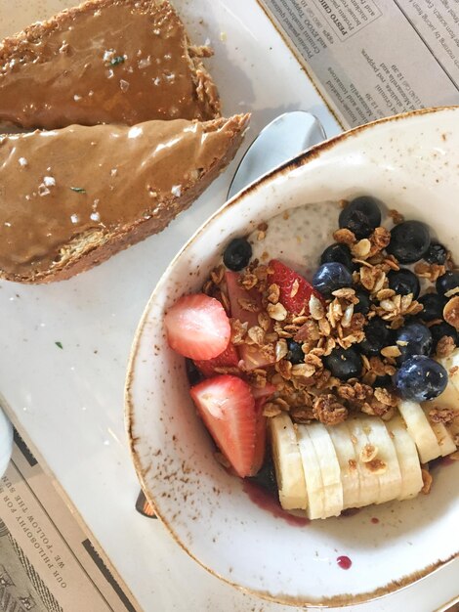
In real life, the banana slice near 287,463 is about 3 cm long.
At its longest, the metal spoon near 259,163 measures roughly 15 cm.
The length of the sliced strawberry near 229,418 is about 3 cm.
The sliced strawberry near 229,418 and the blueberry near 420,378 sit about 6 cm from each other.
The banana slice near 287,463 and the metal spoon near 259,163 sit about 11 cm from each other.
